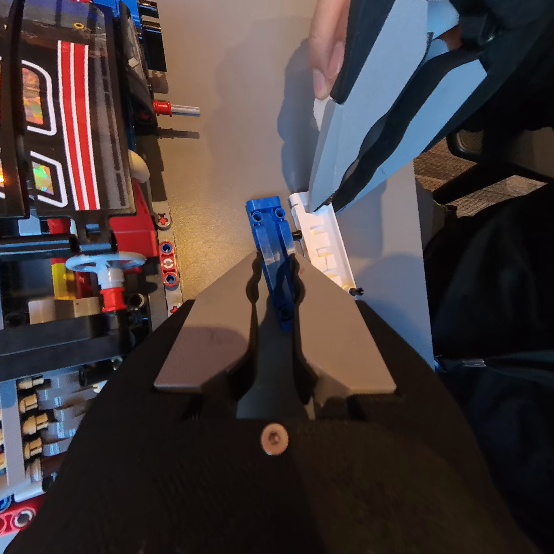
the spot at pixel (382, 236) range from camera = 193 millimeters
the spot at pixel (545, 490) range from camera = 180 millimeters
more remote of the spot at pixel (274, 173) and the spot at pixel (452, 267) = The spot at pixel (452, 267)
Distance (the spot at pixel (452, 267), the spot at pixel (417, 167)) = 1202 millimeters
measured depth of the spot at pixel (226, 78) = 163 millimeters
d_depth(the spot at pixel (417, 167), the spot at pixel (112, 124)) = 1102 millimeters
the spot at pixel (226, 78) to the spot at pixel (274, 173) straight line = 74 millimeters
